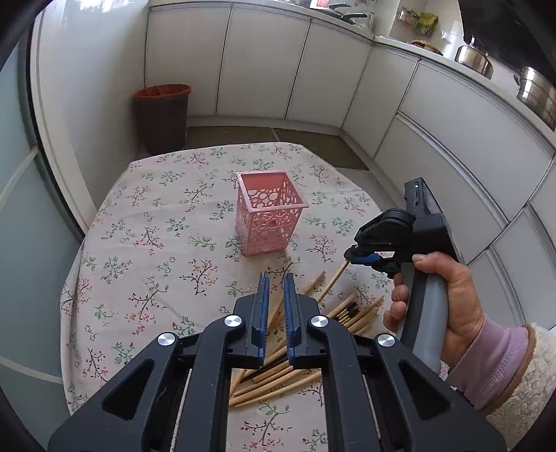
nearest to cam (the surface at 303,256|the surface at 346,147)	The surface at 303,256.
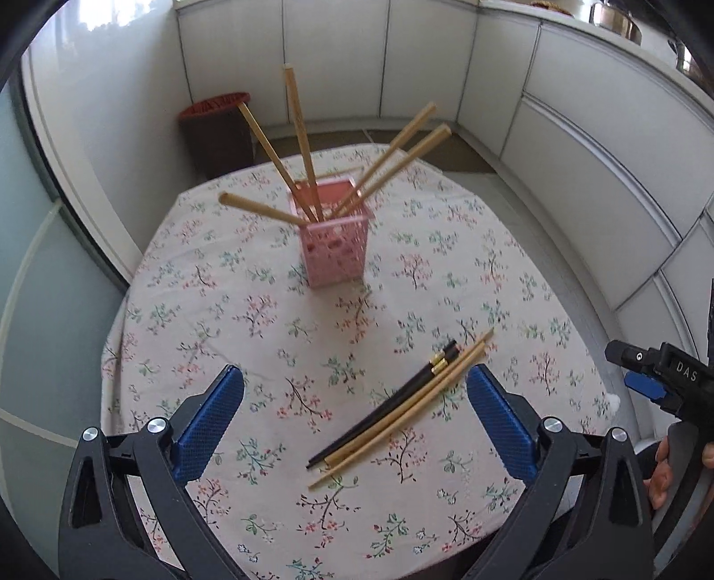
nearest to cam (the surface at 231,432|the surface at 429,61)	The surface at 231,432.
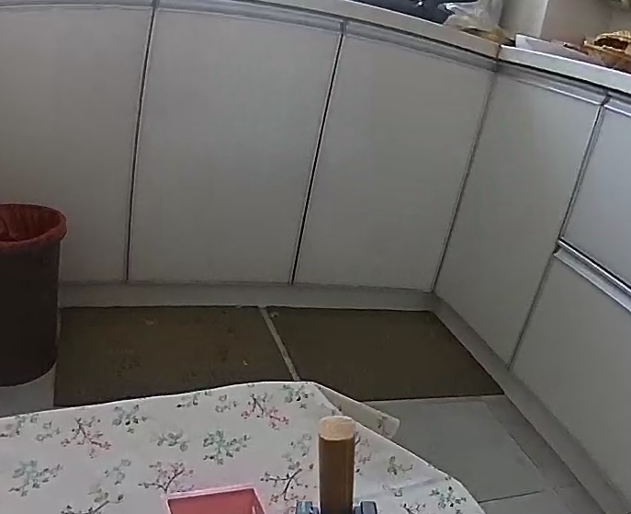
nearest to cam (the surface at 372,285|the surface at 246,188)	The surface at 246,188.
